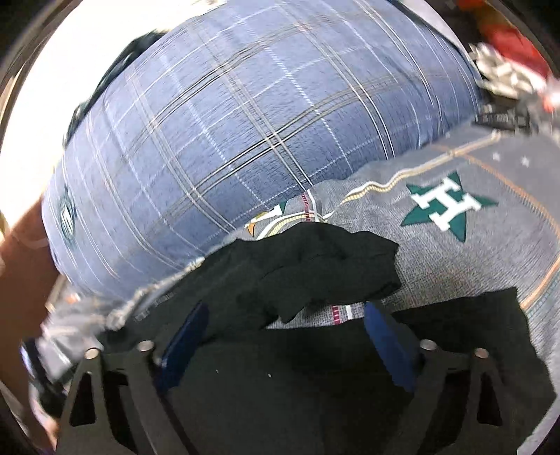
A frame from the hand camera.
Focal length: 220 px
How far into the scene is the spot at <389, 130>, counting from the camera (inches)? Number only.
11.0
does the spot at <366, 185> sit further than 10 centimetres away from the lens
yep
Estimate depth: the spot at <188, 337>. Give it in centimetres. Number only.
8.3
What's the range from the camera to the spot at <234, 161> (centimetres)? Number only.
30.5
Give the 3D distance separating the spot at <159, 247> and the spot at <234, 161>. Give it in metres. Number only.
0.223
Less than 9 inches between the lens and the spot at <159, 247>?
nope
